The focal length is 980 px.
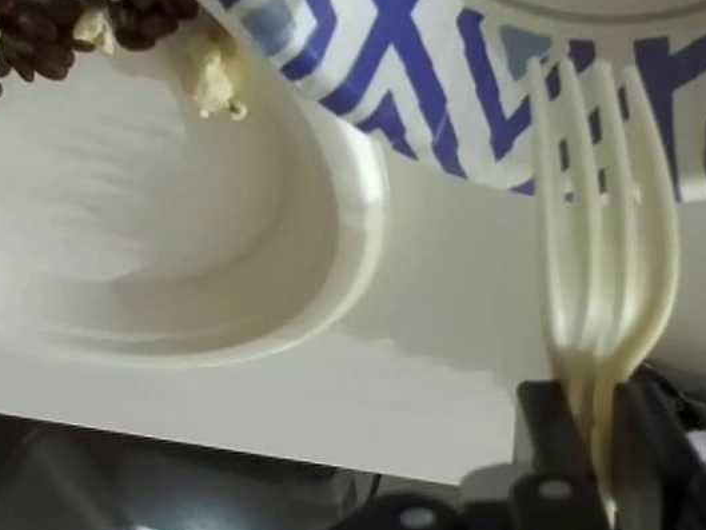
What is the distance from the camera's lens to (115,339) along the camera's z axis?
1.177ft

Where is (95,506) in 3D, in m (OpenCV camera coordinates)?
(-0.398, 0.377, 1.529)

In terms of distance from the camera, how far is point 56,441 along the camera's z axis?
136.9 cm

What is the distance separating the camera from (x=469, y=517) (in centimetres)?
12.7

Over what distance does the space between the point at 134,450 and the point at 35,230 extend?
1063mm

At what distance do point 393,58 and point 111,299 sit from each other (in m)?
0.184

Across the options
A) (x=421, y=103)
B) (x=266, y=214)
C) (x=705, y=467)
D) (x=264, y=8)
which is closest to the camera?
(x=705, y=467)

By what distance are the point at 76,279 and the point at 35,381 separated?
4.42 inches

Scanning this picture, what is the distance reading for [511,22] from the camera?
21.3 cm

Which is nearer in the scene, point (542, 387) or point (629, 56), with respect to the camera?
point (542, 387)

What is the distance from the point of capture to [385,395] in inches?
15.02

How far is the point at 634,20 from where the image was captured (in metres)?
0.205

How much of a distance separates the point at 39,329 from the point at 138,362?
3.7 cm

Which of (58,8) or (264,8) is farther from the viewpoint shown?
(58,8)

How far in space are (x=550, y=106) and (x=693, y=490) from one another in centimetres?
8.1

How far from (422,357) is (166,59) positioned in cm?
14.9

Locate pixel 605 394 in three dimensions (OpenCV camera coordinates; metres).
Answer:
(0.043, 0.022, 0.162)

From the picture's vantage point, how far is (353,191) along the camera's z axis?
253 millimetres

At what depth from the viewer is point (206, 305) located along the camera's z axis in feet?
1.125

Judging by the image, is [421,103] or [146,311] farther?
[146,311]

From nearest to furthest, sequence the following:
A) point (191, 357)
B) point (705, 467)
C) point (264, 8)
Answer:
1. point (705, 467)
2. point (264, 8)
3. point (191, 357)

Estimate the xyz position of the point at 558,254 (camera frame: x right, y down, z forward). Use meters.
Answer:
(0.036, -0.002, 0.168)

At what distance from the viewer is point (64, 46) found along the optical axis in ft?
0.824
